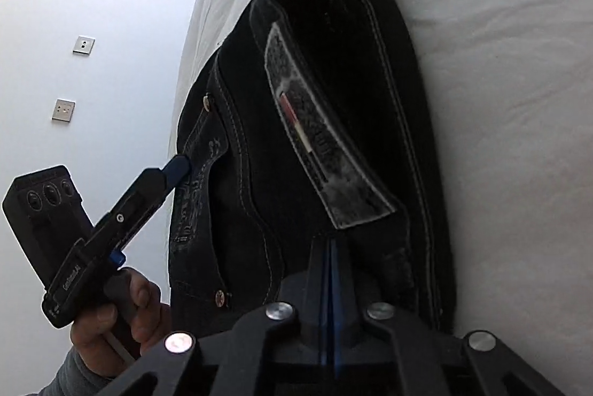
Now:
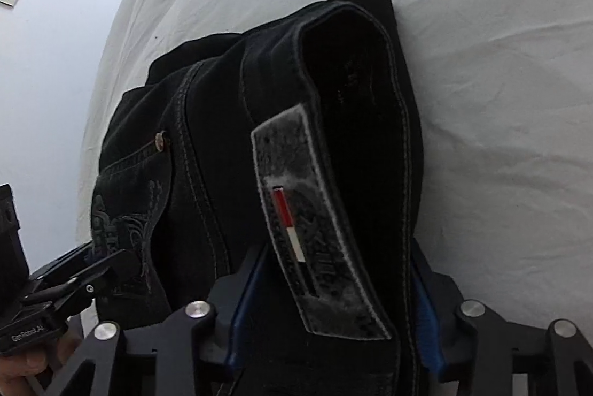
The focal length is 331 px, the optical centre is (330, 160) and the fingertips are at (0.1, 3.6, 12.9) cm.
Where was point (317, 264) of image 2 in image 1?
[318, 147]
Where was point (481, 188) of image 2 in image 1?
[460, 55]
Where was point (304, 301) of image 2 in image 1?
[325, 195]
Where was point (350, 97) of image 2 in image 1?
[332, 14]
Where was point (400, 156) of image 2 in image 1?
[373, 39]
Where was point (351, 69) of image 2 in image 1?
out of view
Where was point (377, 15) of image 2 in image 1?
out of view
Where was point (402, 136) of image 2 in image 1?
[370, 24]
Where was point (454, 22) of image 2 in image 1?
out of view
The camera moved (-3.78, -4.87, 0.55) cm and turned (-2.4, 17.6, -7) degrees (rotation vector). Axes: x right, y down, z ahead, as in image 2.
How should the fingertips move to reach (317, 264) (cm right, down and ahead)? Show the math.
Same point in image 1: (318, 147)
Lens distortion: small
Corrected for the turn = (318, 147) rotated by (2.4, -17.6, 7) degrees = (214, 124)
Parallax in y = 124 - 264 = -140 px
Pixels from centre = 124 - 160 = -36 px
Depth = (focal length * move down - pixels from centre * move ahead) / parallax = (331 * (-4.87) - (-36) * 0.55) / (-140) = (-1611.97 - (-19.8)) / (-140) = -1592.17 / (-140) = 11.4 cm
Right of the camera = (x - centre x) * depth / focal length = (317 - 330) * 11.4 / 331 = -0.4 cm
Down from the camera = (y - centre y) * depth / focal length = (264 - 160) * 11.4 / 331 = 3.6 cm
From the fingertips = (right, down, depth) - fingertips = (-0.4, 3.6, 11.4) - (0.1, 3.6, 12.9) = (-0.5, 0.0, -1.5) cm
If I closed now, would that point be between the fingertips? yes
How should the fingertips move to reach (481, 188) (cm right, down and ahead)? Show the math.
Same point in image 1: (460, 55)
Lens distortion: large, but it has little effect on this depth
Corrected for the turn = (460, 55) rotated by (2.4, -17.6, 7) degrees = (365, 57)
Parallax in y = 57 - 188 = -131 px
Pixels from centre = 57 - 160 = -103 px
Depth = (focal length * move down - pixels from centre * move ahead) / parallax = (331 * (-4.87) - (-103) * 0.55) / (-131) = (-1611.97 - (-56.65)) / (-131) = -1555.32 / (-131) = 11.9 cm
Right of the camera ≈ 5.8 cm
Down from the camera ≈ 1.1 cm
From the fingertips = (right, down, depth) - fingertips = (5.8, 1.1, 11.9) - (0.1, 3.6, 12.9) = (5.7, -2.5, -1.0) cm
If I closed now, would that point be between the fingertips? no
